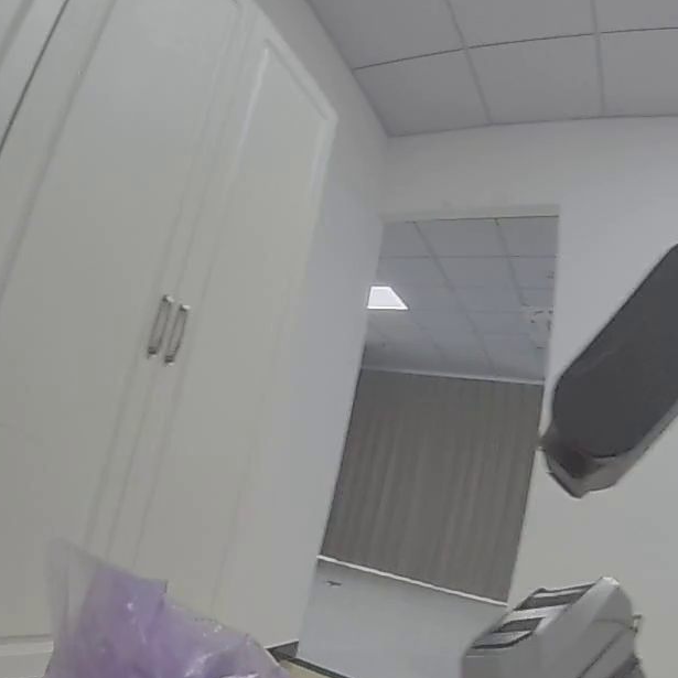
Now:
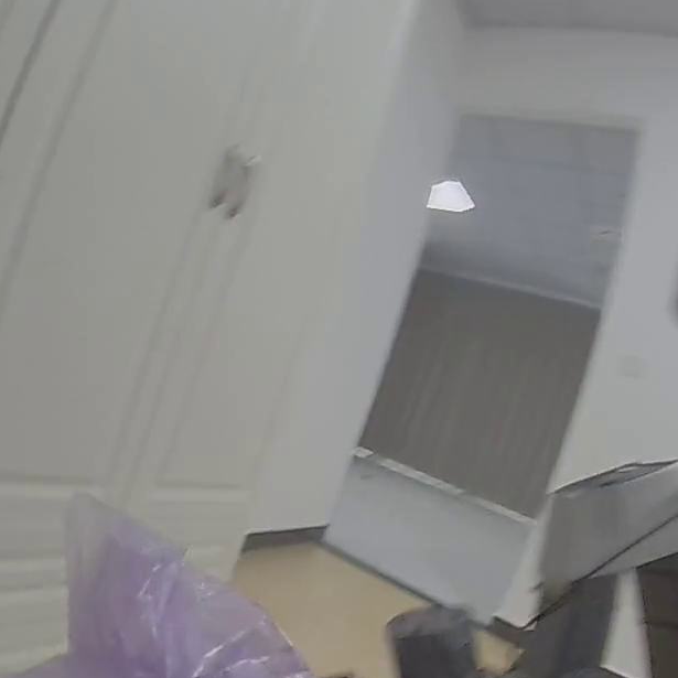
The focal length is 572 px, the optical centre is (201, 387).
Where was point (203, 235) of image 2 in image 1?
[142, 382]
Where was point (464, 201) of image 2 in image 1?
[398, 303]
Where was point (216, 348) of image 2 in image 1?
[165, 489]
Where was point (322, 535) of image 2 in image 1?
[293, 652]
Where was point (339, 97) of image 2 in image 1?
[265, 232]
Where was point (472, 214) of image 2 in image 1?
[408, 313]
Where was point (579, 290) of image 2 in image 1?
[521, 370]
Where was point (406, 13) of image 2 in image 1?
[323, 143]
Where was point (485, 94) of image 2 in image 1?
[408, 200]
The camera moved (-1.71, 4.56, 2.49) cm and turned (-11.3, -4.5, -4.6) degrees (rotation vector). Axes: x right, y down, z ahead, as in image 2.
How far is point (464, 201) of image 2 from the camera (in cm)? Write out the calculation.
Same point in image 1: (398, 303)
Lens distortion: too large to triangulate
Depth by eye: about 439.0 cm
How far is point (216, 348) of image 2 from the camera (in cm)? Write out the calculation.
Same point in image 1: (165, 489)
Lens distortion: small
Corrected for the turn = (165, 489) rotated by (11.3, 4.5, 4.6) degrees = (207, 374)
Shift in y = 374 - 348 = 26 px
Pixels from centre = 374 - 387 = -13 px
Depth = (focal length * move down - pixels from centre * move ahead) / shift = (572 * 4.56 - (-13) * 2.49) / 26 = (2608.32 - (-32.37)) / 26 = 2640.69 / 26 = 101.6 cm
